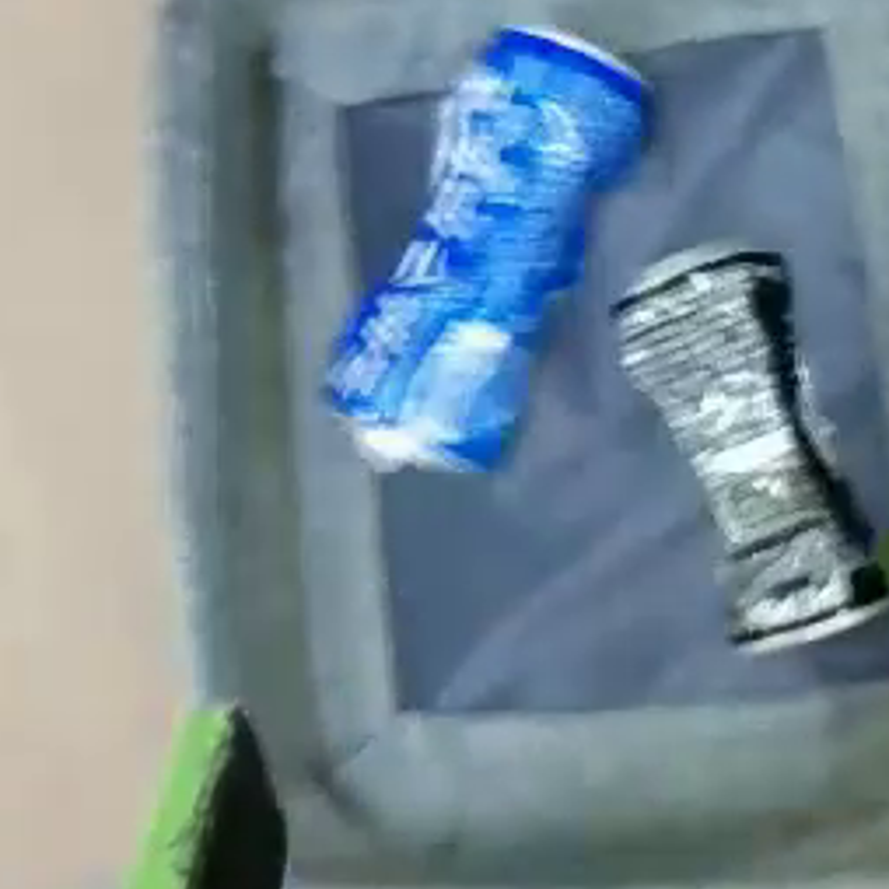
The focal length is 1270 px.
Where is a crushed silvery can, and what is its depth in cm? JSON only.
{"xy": [750, 449], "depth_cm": 34.1}
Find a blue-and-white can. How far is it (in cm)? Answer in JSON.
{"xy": [477, 250], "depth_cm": 35.8}
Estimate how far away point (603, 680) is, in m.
0.38
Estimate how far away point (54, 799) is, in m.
0.43
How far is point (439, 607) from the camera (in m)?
0.40
